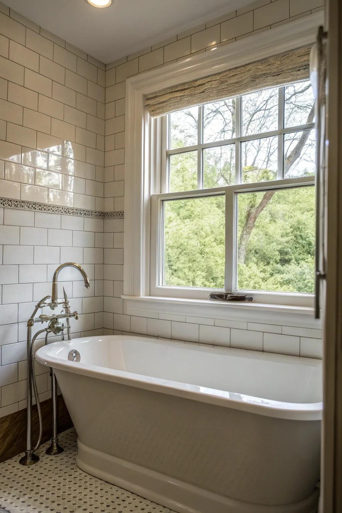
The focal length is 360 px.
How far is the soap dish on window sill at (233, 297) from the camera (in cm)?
234.2
